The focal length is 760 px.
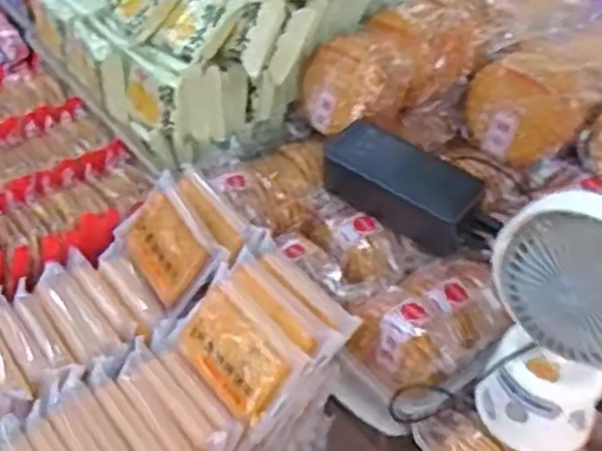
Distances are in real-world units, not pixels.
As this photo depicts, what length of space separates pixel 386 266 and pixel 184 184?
179mm

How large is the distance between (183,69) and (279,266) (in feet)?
0.68

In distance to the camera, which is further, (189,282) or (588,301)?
(189,282)

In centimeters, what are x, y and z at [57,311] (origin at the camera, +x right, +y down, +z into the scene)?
(-19.3, 6.8, 60.1)

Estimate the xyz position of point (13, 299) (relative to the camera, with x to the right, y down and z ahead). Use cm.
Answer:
(-23.1, 5.9, 61.0)

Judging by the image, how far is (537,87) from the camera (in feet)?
2.12

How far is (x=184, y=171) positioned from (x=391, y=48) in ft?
0.68

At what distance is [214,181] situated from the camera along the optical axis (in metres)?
0.64

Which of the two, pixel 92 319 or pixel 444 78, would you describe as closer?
pixel 92 319

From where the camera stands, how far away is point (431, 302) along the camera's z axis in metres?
0.58

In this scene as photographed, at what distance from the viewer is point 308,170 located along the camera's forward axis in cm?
68.0

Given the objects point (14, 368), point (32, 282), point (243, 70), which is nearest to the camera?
point (14, 368)

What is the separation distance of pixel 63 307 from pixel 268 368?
7.48 inches

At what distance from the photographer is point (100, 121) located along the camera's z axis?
0.74 metres

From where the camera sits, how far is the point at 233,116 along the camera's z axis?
710mm

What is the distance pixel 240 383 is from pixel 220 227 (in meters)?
0.14

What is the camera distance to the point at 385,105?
2.168 ft

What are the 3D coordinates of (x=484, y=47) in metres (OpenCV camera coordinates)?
(0.163, -0.158, 0.679)

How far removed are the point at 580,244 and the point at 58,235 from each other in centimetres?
41.3

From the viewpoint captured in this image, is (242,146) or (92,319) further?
(242,146)

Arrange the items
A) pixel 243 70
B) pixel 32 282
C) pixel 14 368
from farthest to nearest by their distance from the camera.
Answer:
pixel 243 70, pixel 32 282, pixel 14 368

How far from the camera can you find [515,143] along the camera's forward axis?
669mm

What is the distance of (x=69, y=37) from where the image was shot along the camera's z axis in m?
0.72
